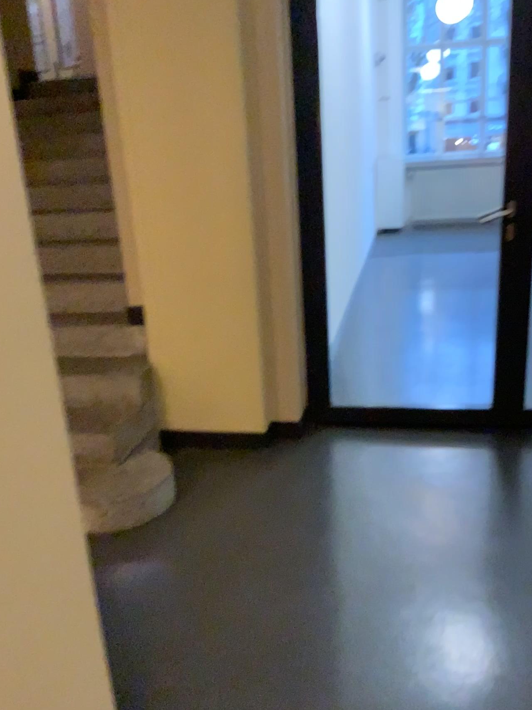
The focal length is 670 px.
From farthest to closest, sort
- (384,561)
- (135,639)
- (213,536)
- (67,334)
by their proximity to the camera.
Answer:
(67,334), (213,536), (384,561), (135,639)

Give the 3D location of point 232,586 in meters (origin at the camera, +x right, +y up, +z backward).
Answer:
(-0.11, -0.79, -2.28)

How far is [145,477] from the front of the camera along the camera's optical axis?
2761 mm

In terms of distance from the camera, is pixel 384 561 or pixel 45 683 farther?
pixel 384 561

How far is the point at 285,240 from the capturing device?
3.09 m

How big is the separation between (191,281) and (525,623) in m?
1.91

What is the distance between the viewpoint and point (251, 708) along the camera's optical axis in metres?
1.78

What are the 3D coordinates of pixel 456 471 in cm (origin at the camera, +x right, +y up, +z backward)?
(85, -52, -296)

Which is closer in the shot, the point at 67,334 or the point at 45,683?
the point at 45,683

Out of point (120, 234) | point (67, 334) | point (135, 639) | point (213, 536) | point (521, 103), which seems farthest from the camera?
point (67, 334)

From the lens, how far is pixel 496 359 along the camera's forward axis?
321 centimetres

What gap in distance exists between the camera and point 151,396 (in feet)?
10.3

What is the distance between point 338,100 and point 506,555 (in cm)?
207

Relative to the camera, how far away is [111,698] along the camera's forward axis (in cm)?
173

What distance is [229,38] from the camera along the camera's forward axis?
272 centimetres

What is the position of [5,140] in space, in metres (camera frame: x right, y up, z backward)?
(-0.36, 0.30, -0.93)

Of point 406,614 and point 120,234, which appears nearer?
point 406,614

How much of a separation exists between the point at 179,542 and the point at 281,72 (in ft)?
6.45

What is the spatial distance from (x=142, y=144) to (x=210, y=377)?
110 centimetres

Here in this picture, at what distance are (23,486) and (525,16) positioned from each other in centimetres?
277

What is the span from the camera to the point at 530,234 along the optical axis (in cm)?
304

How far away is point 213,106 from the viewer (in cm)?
280

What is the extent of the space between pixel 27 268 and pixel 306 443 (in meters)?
2.48
